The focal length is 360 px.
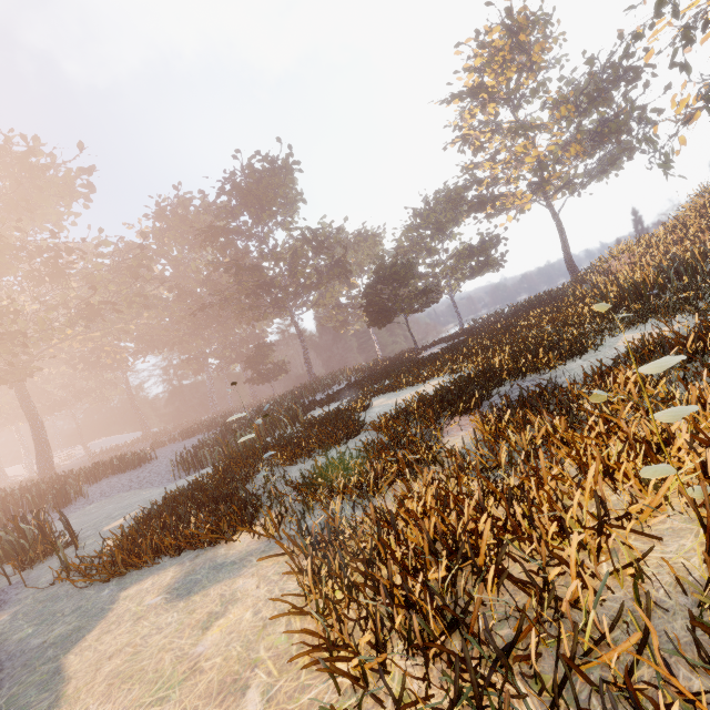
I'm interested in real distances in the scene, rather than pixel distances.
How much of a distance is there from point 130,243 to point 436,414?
54.5 m

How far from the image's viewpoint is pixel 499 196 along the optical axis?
41.9m

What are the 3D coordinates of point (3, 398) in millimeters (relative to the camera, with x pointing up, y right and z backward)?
(-5937, -47568, -48094)

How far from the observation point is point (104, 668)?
3477mm

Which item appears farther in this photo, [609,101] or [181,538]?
[609,101]

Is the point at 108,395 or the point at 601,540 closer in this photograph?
the point at 601,540

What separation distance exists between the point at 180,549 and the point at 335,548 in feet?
11.6

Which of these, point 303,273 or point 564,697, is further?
point 303,273

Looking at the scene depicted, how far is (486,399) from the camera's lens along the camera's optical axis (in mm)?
8094

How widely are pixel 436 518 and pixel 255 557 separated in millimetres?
2700

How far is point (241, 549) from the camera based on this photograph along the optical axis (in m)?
5.14

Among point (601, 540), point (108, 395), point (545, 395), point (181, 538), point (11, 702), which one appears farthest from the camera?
point (108, 395)

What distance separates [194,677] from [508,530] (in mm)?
2887

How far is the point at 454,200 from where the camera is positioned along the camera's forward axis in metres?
44.2

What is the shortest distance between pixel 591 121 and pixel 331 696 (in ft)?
194

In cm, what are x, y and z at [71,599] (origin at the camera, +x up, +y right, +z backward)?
(-380, -441, -552)

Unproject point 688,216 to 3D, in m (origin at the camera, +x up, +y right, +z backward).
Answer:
(10.36, 25.00, -26.62)

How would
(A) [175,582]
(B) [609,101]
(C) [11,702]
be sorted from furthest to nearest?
(B) [609,101] → (A) [175,582] → (C) [11,702]

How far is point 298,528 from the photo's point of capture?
462 centimetres

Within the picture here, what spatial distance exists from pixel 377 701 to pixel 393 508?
2.65 metres

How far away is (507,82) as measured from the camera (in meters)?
41.4

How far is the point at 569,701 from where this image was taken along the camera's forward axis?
69.5 inches

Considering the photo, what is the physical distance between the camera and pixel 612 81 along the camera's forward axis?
1499 inches
